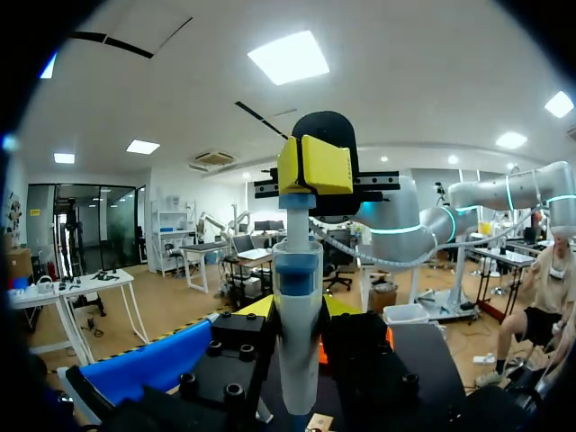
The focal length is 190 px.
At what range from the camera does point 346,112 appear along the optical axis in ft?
7.440

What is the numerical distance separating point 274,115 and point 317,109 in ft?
1.963

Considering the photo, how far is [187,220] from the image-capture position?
4.542 metres

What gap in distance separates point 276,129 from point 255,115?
57.4cm

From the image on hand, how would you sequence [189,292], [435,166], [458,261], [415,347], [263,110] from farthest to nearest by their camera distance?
[435,166] → [189,292] → [263,110] → [458,261] → [415,347]

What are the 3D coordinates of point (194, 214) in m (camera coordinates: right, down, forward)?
(-2.745, -0.278, 4.626)

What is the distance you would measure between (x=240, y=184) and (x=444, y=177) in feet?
21.595

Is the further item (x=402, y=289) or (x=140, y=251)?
(x=140, y=251)

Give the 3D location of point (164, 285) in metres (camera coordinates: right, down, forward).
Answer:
(-2.547, 1.169, 2.892)

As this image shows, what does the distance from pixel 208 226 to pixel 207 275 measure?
5.984ft

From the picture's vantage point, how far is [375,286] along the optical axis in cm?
215.7

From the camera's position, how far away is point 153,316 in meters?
1.758

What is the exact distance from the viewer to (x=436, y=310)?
5.223 ft

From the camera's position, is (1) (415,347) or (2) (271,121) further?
(2) (271,121)

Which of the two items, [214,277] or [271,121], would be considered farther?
[214,277]

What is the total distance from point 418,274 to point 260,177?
5.019 m

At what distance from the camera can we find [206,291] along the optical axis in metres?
2.779

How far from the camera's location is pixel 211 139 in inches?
113.56

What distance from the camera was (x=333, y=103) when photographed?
81.10 inches

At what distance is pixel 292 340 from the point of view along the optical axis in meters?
0.096

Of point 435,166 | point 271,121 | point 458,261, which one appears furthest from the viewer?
point 435,166

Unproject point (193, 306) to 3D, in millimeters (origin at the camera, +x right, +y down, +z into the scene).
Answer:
(-1464, 1151, 2234)

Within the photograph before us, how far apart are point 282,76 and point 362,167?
12.700 feet
